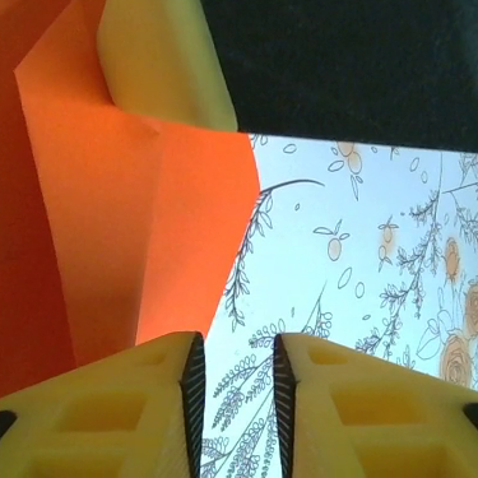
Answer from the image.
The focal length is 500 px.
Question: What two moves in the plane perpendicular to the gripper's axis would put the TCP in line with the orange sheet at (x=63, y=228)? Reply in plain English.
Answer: 3.6 cm to the left and 1.7 cm up in the gripper's own frame.

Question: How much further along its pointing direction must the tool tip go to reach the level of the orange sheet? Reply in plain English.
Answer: Estimated 1.7 cm.

